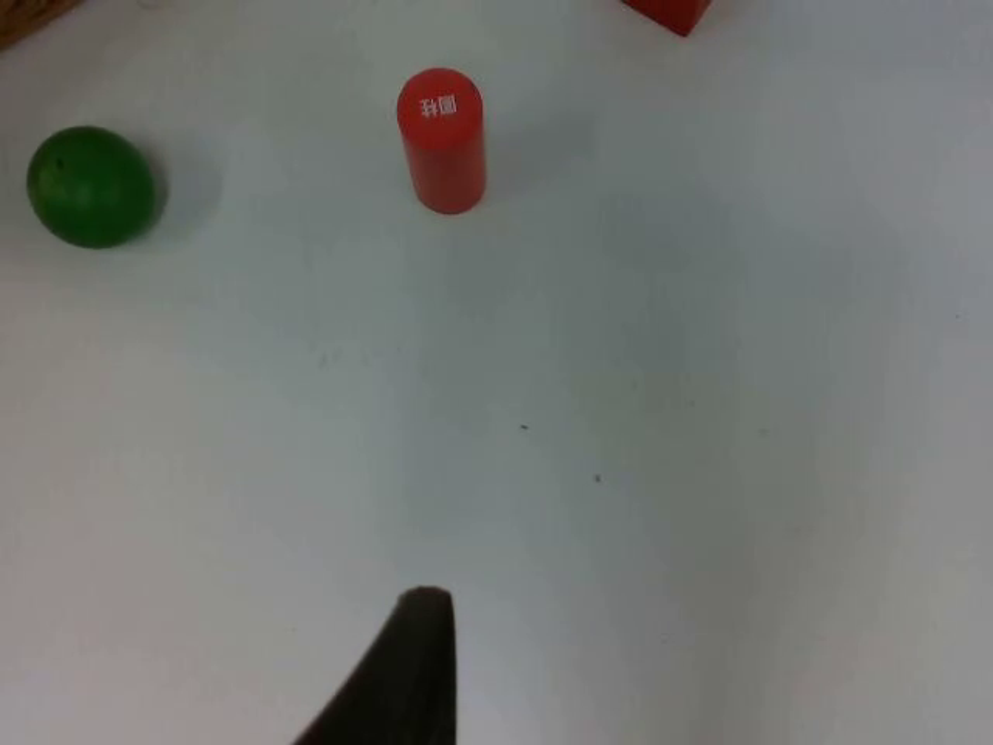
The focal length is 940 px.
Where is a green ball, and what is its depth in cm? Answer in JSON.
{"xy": [89, 188], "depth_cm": 33.9}
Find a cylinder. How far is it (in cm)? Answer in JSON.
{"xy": [444, 142], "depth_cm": 31.9}
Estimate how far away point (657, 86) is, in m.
0.39
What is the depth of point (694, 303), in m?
0.37
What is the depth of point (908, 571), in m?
0.34
